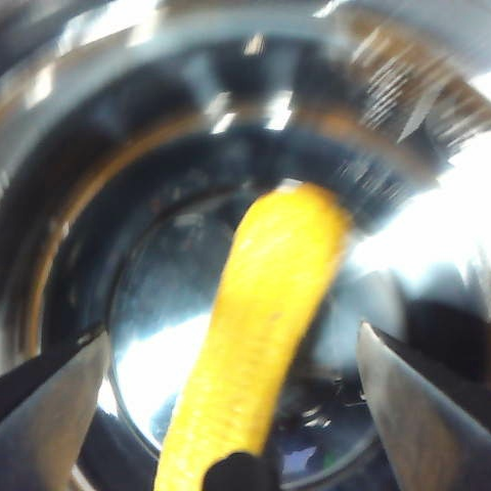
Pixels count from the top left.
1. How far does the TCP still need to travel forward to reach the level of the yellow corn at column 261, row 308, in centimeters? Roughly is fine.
The yellow corn at column 261, row 308: 2 centimeters.
